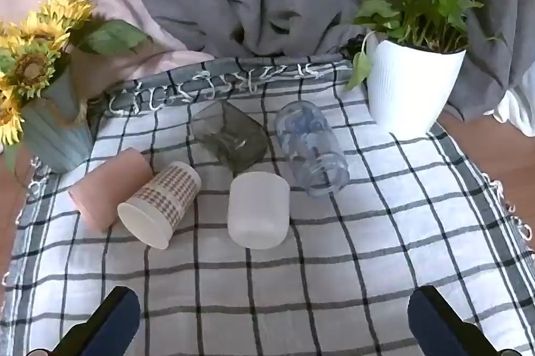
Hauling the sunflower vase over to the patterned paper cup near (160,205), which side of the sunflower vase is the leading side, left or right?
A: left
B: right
B: right
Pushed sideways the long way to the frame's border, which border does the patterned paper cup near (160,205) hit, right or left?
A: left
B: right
B: right
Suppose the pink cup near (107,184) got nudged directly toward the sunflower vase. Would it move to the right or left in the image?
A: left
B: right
A: left
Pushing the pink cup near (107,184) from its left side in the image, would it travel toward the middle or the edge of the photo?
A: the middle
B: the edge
A: the middle
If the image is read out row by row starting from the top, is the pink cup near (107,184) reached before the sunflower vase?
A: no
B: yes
A: no
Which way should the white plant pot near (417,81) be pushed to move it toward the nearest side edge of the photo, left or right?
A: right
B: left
A: right
